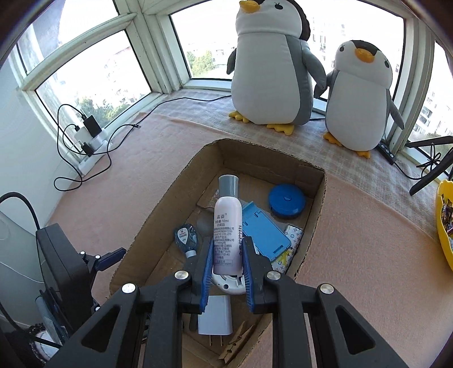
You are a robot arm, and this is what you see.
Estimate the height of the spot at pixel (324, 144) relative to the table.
0.0 inches
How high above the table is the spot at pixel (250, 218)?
0.7 inches
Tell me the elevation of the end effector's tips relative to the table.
3.6 inches
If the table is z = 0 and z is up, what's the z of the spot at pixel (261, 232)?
0.8 inches
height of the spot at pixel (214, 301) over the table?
1.2 inches
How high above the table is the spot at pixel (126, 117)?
0.7 inches
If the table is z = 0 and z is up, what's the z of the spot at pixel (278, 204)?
0.8 inches
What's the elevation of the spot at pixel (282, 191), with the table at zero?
0.8 inches
